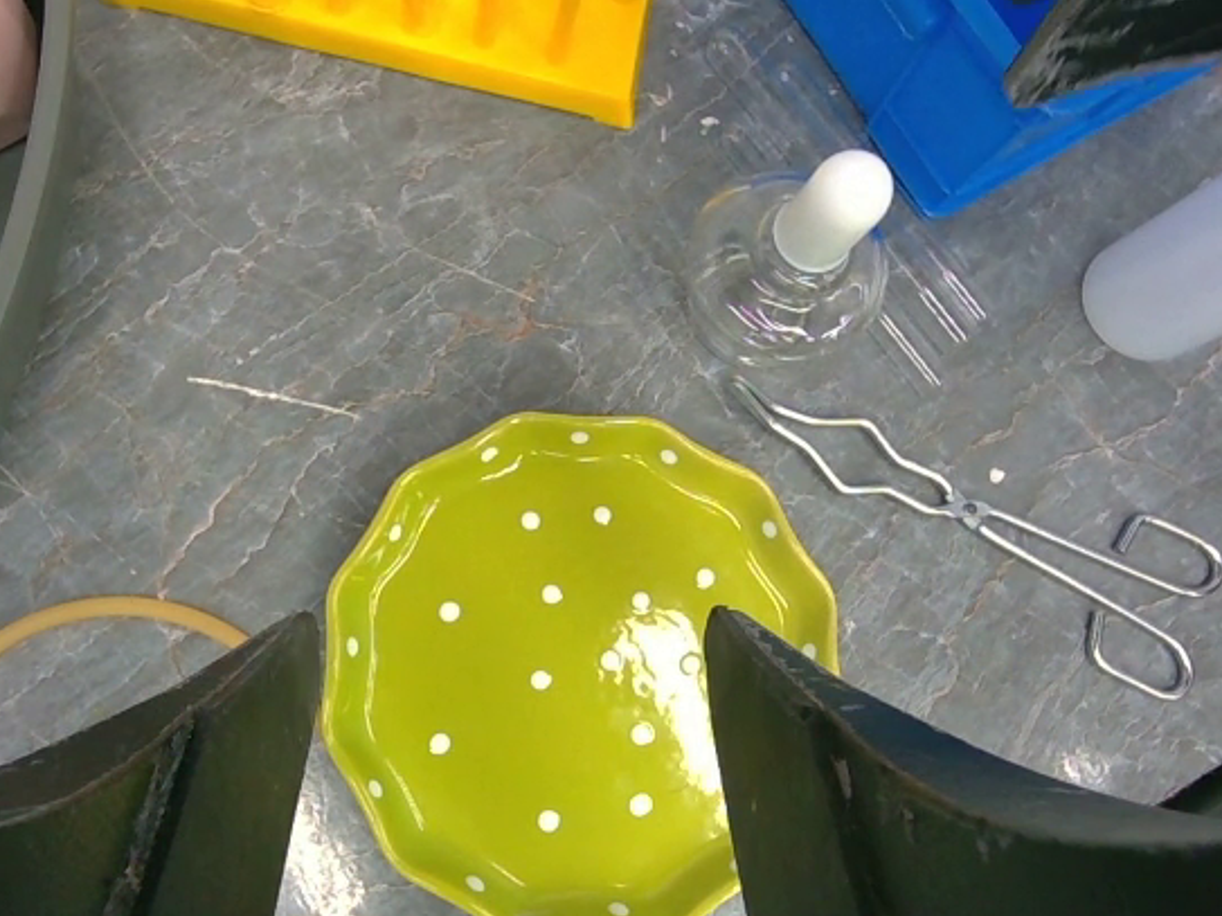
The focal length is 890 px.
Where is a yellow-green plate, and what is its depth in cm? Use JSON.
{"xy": [577, 658], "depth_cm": 33.7}
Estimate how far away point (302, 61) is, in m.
0.38
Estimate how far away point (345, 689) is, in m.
0.32
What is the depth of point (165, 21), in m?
0.38
